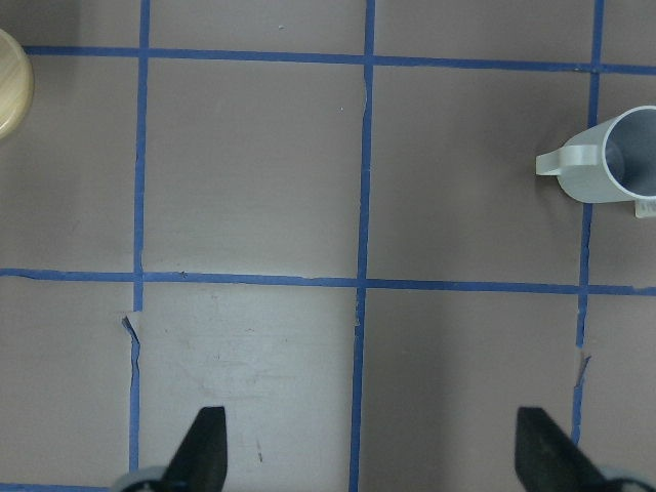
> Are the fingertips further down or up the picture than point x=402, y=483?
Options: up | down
up
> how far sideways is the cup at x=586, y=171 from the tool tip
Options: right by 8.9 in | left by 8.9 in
right by 8.9 in
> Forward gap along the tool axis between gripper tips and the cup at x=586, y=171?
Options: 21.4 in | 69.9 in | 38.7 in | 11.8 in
11.8 in
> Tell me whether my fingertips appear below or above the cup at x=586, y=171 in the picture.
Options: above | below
below
